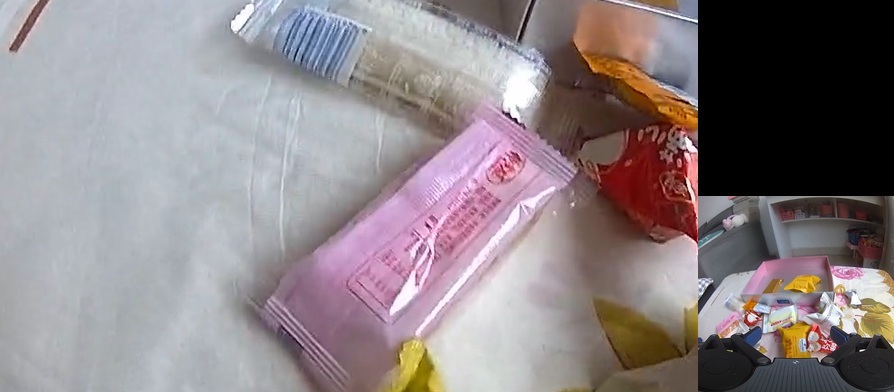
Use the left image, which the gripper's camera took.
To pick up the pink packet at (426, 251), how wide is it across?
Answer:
3.6 cm
